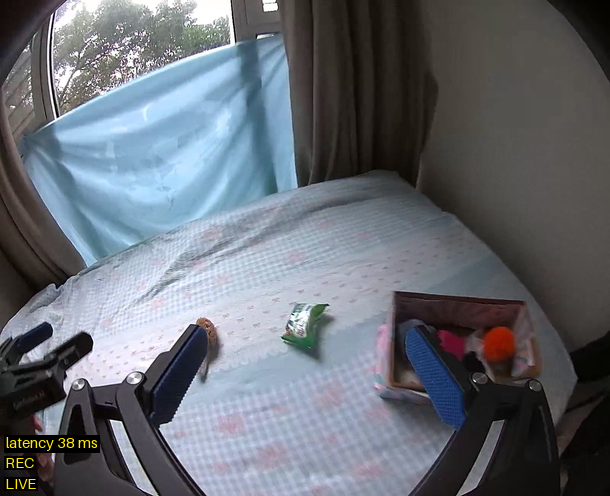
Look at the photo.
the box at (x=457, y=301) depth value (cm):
36.3
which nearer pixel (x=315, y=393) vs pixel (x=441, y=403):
pixel (x=441, y=403)
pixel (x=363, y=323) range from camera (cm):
46.6
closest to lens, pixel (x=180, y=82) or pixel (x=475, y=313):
pixel (x=475, y=313)
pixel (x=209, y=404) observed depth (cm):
36.1
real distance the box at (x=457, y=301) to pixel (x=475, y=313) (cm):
6.3
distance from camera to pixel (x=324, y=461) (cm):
28.0
